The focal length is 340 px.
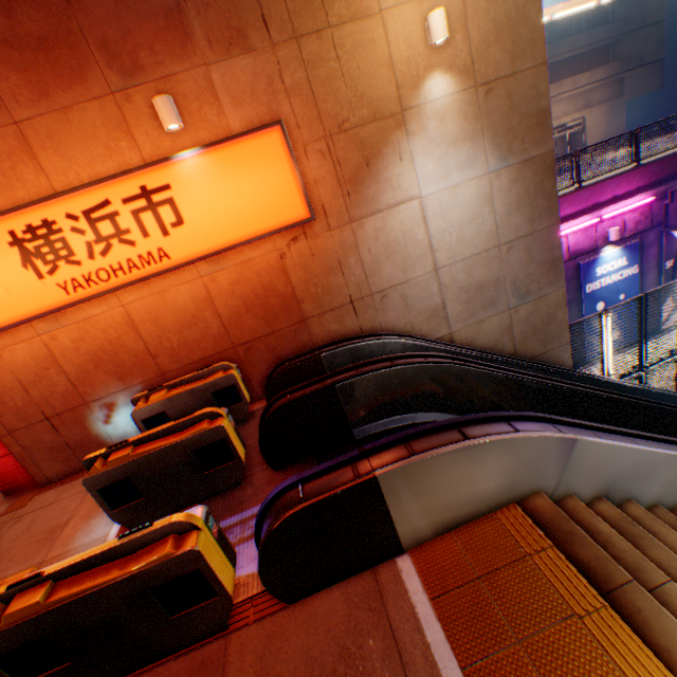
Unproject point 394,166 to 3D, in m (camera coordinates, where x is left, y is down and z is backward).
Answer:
(-1.05, -3.26, -6.41)

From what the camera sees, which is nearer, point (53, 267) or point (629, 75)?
point (53, 267)

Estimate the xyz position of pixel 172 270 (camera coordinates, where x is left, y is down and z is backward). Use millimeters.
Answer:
(2936, -1210, -6004)

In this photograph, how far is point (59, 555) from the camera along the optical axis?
4879mm

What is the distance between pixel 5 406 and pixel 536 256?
11.2 meters

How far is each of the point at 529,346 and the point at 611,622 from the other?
6.79 m

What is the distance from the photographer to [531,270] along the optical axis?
7691 millimetres

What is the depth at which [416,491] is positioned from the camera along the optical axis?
313cm

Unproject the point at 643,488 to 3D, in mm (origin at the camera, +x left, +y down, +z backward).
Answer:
(-3432, 1683, -3807)

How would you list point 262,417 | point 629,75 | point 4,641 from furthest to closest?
point 629,75 → point 262,417 → point 4,641

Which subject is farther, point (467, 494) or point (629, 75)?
point (629, 75)

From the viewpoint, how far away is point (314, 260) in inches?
262

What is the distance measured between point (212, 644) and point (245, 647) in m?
0.37

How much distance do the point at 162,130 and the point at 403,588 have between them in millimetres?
7059

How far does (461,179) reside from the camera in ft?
22.1

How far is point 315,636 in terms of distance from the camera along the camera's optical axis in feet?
9.57

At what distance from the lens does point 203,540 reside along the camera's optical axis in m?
3.00

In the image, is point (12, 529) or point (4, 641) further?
point (12, 529)

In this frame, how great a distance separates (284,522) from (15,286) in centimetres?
607

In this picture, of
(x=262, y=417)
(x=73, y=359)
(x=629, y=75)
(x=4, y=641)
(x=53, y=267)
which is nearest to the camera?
(x=4, y=641)

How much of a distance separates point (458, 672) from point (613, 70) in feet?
154

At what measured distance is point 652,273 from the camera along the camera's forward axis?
13711mm

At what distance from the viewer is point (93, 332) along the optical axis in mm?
6230
